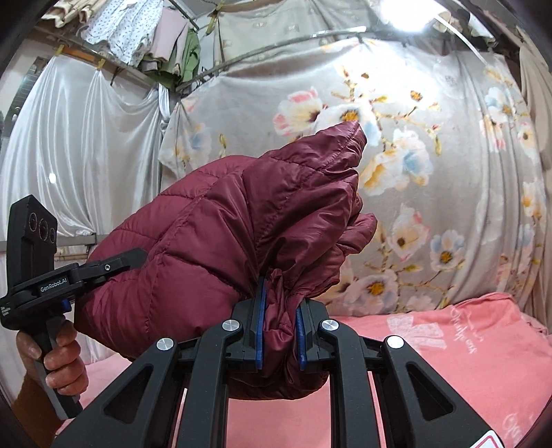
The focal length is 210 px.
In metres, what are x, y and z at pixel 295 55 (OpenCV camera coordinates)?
(0.069, -0.676, 0.611)

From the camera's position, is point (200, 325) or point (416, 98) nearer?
point (200, 325)

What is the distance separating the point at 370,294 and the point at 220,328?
2.483ft

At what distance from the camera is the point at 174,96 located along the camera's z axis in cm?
86.3

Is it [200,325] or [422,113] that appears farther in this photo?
[422,113]

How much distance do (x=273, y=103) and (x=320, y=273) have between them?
73.6cm

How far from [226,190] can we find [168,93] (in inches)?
44.15

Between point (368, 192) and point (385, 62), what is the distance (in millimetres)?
537

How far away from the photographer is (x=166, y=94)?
81.5 cm

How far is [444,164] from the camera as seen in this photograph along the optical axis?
0.551 m

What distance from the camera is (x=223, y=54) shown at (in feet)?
2.600

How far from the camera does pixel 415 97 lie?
541 millimetres

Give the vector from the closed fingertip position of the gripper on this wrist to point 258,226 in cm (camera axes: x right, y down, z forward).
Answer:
(-1.1, -3.9, -1.7)

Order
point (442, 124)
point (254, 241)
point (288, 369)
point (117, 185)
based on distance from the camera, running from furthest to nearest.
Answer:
point (117, 185), point (442, 124), point (254, 241), point (288, 369)

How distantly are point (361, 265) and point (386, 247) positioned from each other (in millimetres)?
105

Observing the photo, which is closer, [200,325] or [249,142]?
[200,325]

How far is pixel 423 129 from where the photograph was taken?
1.822 feet

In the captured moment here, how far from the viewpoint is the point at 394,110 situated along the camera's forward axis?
1.870 feet

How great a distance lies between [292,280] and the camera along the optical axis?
4.17 inches

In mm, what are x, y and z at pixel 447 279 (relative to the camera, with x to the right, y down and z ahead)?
(639, 181, 602)

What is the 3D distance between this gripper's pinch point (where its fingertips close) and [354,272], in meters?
0.627

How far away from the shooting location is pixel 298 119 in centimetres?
65.0

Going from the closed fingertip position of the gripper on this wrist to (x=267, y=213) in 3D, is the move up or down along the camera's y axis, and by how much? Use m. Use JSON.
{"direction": "up", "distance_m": 0.046}

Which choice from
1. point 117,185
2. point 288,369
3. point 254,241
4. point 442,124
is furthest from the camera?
point 117,185

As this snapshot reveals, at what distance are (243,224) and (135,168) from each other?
89.3 cm

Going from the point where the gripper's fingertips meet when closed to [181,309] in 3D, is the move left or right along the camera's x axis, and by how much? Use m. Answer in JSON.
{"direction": "left", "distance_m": 0.045}

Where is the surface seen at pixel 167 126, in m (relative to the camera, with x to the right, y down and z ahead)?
(-0.498, -0.474, 0.793)
